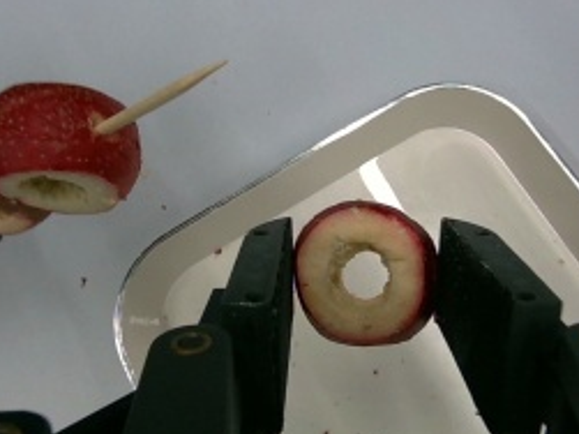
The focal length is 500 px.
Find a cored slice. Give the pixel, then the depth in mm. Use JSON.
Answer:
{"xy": [365, 273], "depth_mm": 168}

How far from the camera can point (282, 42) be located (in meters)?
0.202

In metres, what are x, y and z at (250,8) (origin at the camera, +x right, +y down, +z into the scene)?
(-0.016, -0.086, 0.209)

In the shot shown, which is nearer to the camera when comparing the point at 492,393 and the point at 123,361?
the point at 492,393

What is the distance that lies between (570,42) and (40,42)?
21.6cm

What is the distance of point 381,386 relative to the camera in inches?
6.20

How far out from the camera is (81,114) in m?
0.098

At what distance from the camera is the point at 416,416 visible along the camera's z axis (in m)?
0.153

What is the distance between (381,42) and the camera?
193 mm

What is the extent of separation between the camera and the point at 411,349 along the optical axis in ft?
0.520

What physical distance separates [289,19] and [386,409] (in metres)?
0.152

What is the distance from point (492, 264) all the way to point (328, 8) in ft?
0.514

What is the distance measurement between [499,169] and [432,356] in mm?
68

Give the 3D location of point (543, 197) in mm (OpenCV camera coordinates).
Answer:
(83, -6, 159)

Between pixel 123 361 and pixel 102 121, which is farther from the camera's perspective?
pixel 123 361

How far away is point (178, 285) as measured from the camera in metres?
0.180

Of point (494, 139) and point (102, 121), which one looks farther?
point (494, 139)

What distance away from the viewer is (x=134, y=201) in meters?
0.195
